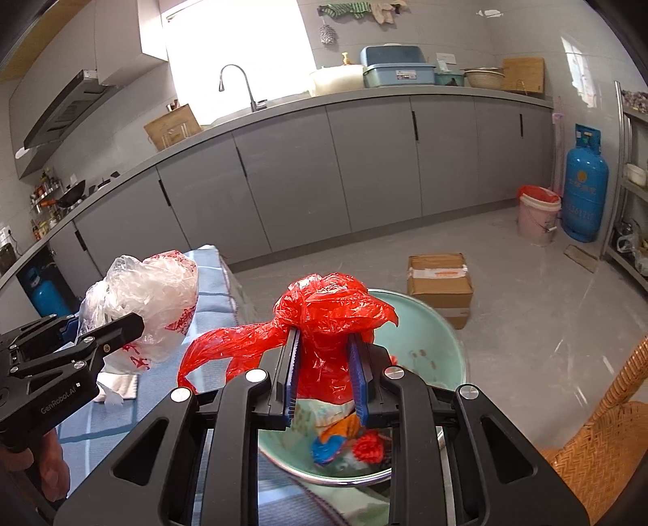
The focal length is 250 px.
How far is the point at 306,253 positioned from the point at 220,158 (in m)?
0.656

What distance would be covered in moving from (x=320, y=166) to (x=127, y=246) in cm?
118.1

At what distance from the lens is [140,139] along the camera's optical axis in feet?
4.185

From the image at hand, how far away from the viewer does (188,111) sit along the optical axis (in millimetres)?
1166

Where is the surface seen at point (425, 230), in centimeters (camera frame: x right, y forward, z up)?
(58.2, 129.0, 19.7)

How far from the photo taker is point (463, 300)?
2.235 feet

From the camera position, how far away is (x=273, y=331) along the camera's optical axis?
12.4 centimetres

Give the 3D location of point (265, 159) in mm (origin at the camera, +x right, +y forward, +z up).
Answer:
(-246, 1030, 476)

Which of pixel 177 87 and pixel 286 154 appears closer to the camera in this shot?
pixel 286 154

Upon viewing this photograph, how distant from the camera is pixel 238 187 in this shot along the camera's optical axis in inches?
42.75

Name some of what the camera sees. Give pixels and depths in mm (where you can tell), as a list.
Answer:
- mint-green round bin [429, 344]: 263 mm
- crumpled red plastic bag [324, 311]: 109 mm
- pink bucket [538, 218]
- wicker chair [599, 437]
- cardboard box [439, 283]: 725 mm

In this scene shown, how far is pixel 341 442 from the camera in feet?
0.766

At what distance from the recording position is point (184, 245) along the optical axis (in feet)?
3.955

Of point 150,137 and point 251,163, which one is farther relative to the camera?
point 150,137

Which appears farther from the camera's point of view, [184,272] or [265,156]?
[265,156]

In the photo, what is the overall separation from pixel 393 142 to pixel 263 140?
23.54 inches

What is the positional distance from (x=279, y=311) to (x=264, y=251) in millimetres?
1196

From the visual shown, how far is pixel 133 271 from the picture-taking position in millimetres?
132
